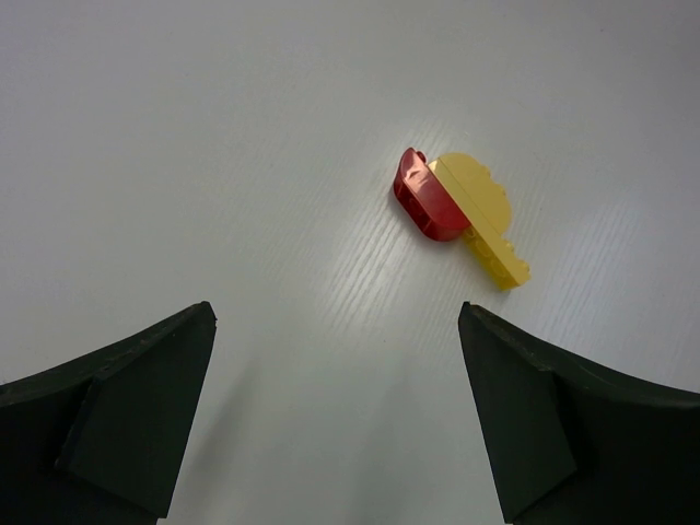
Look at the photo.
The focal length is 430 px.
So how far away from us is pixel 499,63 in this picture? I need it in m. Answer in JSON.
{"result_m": 0.321}
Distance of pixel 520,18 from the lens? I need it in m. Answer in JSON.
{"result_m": 0.330}
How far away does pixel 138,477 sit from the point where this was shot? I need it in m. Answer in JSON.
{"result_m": 0.099}
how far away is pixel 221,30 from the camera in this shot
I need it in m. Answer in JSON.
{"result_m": 0.321}
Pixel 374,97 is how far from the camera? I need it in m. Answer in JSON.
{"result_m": 0.313}
